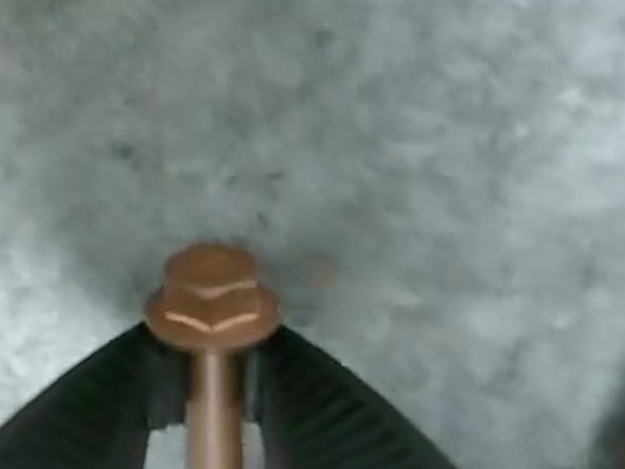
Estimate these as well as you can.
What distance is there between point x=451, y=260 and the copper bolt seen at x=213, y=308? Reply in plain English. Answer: Close to 0.042 m.
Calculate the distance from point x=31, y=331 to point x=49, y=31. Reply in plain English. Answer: I get 0.051 m.
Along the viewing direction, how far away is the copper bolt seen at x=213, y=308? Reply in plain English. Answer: 0.105 m.
